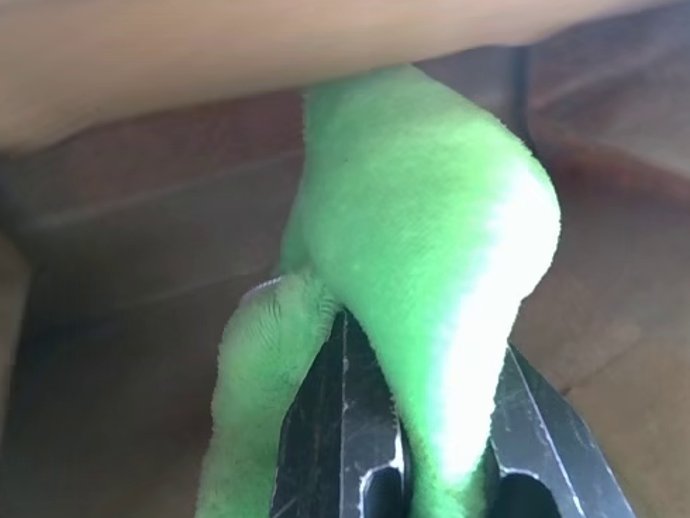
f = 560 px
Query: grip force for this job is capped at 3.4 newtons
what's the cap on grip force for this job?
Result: the grip force is capped at 3.4 newtons.
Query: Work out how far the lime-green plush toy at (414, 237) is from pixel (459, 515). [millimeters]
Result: About 32 mm.
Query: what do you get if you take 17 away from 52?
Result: 35
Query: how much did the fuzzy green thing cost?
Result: i can't tell its price from a photo.
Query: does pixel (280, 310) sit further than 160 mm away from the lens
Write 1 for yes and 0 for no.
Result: 0
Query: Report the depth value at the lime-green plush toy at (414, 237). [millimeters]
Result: About 68 mm.
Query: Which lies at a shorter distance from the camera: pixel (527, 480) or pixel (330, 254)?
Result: Pixel (527, 480).
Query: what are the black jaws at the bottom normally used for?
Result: gripping and holding things
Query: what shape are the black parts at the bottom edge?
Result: they're angular and get narrower toward their tips.
